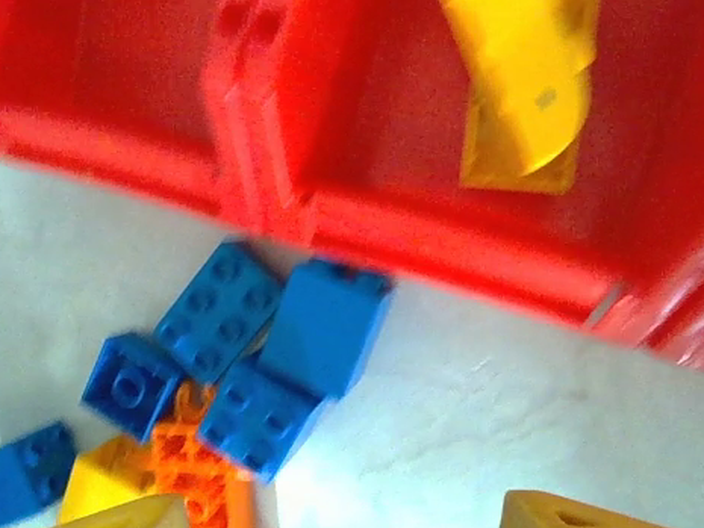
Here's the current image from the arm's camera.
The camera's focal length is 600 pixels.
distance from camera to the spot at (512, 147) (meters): 0.161
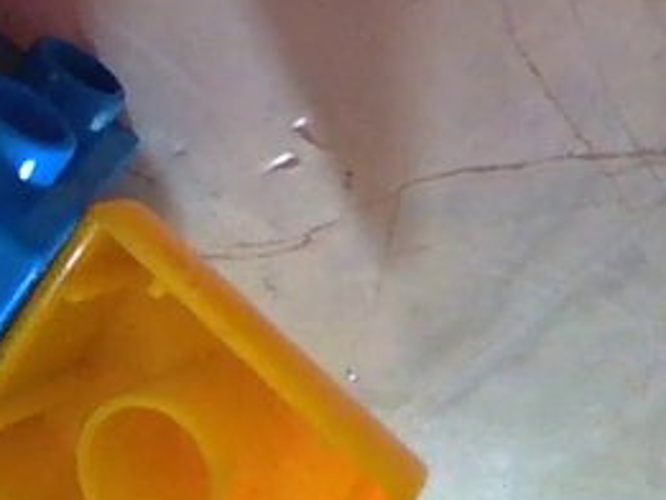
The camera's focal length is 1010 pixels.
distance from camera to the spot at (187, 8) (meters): 0.090
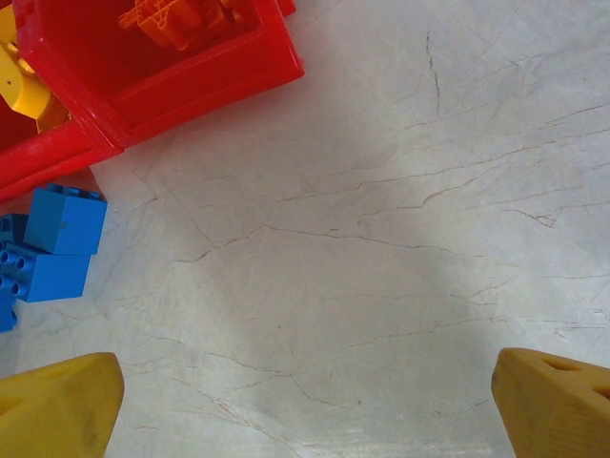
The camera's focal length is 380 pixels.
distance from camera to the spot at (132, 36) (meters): 0.239
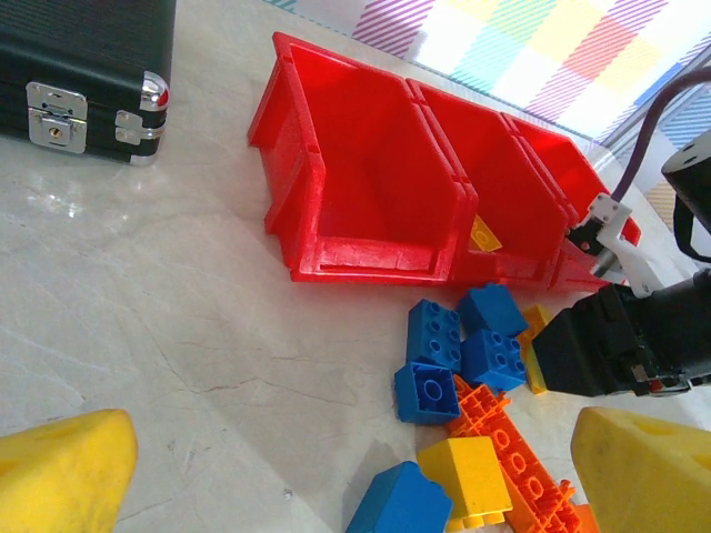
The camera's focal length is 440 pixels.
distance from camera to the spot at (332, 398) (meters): 0.256
